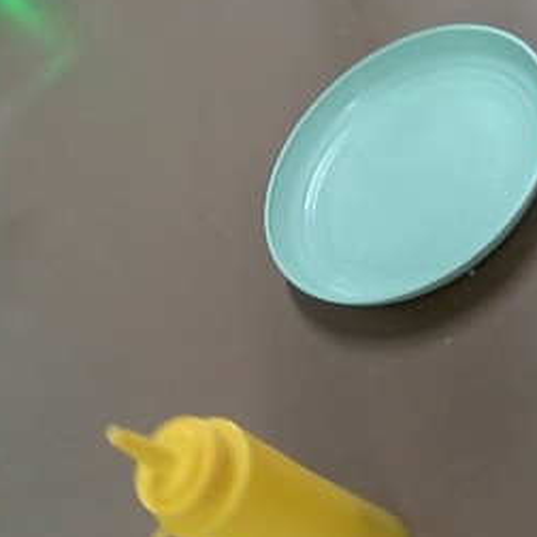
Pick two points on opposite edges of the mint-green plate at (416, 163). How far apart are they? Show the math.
Actual size ≈ 19.6 cm
Opposite edges: (294, 285), (529, 50)
Size in the image = √((529 − 294)² + (285 − 50)²) = 332 px
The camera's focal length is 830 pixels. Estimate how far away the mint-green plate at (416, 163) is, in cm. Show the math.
Depth = focal length × actual size / size in the image = 830 × 19.6 / 332 = 49.0 cm
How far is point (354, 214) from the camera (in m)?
0.52
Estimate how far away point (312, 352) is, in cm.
49.8
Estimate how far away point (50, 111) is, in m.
0.84
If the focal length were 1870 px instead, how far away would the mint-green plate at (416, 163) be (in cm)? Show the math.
Depth = focal length × actual size / size in the image = 1870 × 19.6 / 332 = 110.4 cm
